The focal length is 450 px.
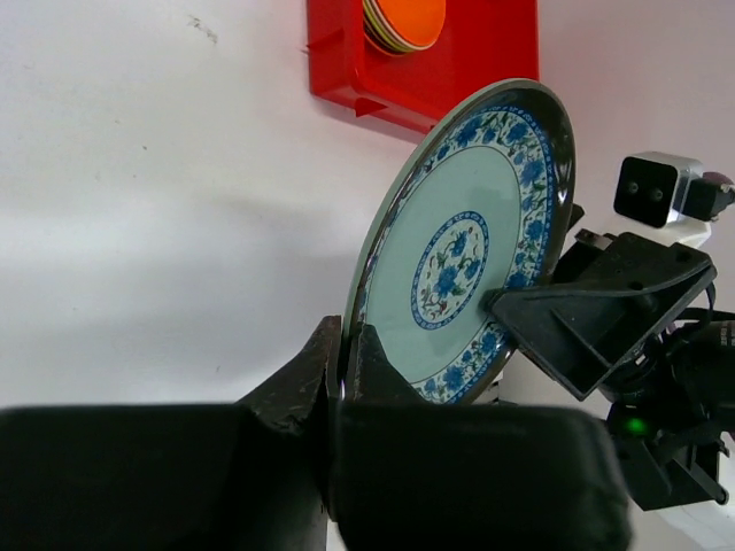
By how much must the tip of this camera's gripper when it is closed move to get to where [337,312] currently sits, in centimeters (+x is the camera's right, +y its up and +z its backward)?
(-2.6, -1.8, -32.3)

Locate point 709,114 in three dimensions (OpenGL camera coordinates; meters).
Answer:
(0.472, 0.229, -0.616)

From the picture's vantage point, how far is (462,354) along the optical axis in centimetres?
22.5

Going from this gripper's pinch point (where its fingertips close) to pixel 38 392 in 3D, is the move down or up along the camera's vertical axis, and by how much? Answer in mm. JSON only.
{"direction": "down", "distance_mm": 52}

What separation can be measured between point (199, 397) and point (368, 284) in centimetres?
26.7

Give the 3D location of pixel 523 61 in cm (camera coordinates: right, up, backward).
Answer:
(24.8, 34.8, -71.3)

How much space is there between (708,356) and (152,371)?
14.75 inches

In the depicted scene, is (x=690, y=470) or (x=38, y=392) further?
(x=690, y=470)

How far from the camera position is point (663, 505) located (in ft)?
1.064

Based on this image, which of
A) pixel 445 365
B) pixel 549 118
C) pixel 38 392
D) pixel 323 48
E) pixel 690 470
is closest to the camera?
pixel 549 118

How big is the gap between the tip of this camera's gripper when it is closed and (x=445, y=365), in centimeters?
8.5

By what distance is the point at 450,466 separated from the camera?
0.102ft

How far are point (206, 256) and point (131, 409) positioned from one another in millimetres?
345

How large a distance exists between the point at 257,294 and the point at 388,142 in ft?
0.841

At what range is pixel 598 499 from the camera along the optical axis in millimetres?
30

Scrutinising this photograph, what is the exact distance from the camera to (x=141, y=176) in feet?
1.053

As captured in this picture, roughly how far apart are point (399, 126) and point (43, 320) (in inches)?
16.67

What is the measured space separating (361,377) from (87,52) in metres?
0.322

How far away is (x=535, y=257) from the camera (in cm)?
23.1

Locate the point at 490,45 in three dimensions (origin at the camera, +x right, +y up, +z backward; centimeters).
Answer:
(20.1, 38.3, -73.0)

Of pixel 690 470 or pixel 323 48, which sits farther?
pixel 323 48

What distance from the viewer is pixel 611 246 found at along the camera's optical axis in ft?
0.927

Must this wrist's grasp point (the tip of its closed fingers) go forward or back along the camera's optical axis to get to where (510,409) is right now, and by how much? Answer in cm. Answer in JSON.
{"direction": "back", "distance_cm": 11.6}

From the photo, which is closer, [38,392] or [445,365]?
[445,365]

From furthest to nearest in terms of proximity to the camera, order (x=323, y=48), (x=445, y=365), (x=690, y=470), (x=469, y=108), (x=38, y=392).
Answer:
(x=323, y=48), (x=690, y=470), (x=38, y=392), (x=445, y=365), (x=469, y=108)

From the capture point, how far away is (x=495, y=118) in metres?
0.168

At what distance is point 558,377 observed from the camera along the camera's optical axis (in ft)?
0.775
